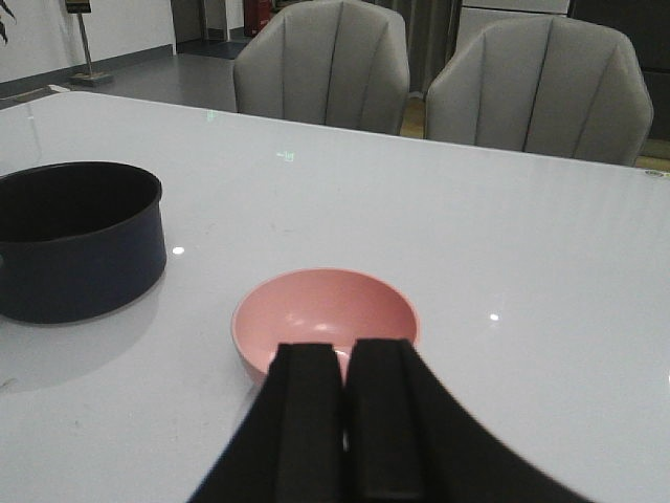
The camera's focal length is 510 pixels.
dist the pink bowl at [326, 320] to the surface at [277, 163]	0.40 m.
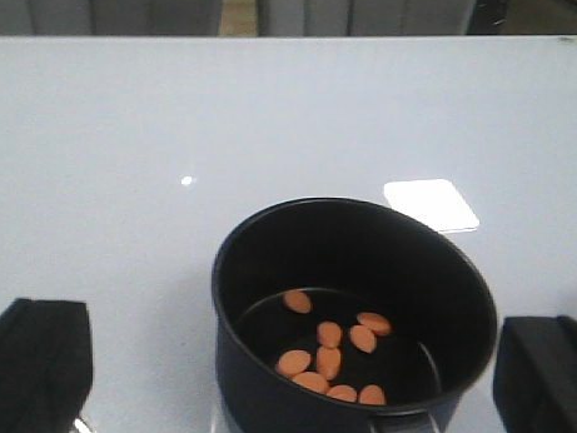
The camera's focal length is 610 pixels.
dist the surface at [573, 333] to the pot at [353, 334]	0.36 m.
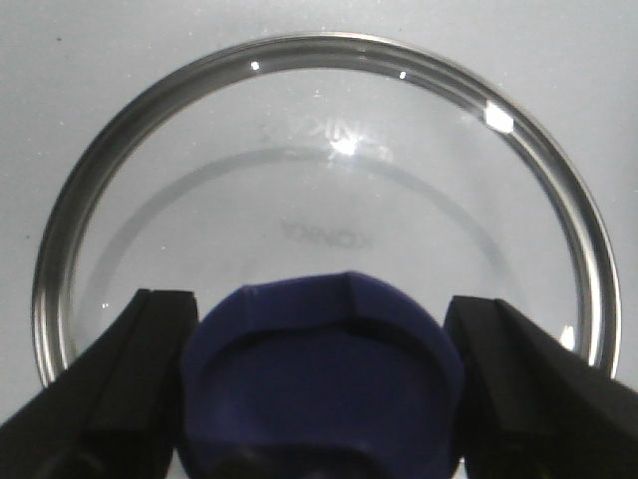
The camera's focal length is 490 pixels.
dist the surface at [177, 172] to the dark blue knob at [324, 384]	0.12 m.
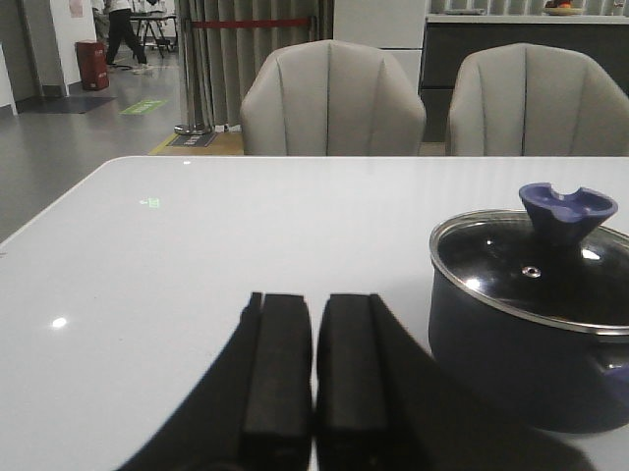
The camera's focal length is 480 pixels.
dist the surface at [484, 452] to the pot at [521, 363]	0.27 m.
